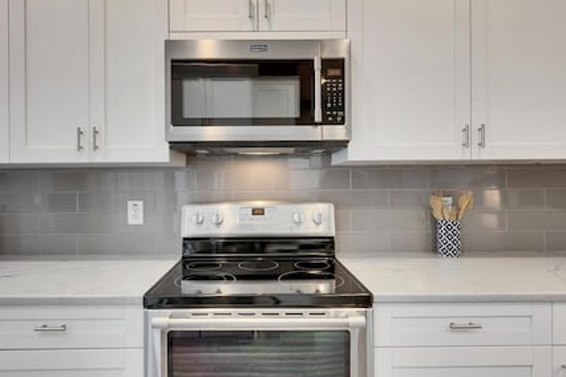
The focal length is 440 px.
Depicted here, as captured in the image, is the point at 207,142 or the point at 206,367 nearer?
the point at 206,367

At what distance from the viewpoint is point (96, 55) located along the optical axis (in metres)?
1.71

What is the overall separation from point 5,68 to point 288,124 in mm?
1161

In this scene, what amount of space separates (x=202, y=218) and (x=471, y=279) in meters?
1.10

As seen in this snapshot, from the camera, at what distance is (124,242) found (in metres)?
2.08

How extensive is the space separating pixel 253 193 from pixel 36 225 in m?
1.05

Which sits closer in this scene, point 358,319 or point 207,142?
point 358,319

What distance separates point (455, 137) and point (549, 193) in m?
0.73

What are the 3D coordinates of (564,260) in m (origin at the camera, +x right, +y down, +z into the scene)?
(1.22, 0.31, 1.99)

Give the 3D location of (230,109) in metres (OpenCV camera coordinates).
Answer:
(-0.21, -0.31, 1.72)

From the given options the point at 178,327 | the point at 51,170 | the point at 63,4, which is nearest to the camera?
the point at 178,327

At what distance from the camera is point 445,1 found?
70.6 inches

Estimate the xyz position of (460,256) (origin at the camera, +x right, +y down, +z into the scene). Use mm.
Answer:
(806, 311, 2070)

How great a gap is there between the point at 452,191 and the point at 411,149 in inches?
19.5

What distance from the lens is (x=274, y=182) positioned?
2.10 m

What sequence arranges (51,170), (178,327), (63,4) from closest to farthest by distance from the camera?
(178,327)
(63,4)
(51,170)

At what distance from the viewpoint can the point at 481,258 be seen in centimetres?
205

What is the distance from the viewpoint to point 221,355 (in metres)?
1.41

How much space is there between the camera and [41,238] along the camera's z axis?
2054mm

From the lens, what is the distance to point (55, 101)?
5.64 ft

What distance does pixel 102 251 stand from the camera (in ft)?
6.81

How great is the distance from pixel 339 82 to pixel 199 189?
82cm

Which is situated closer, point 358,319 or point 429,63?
point 358,319
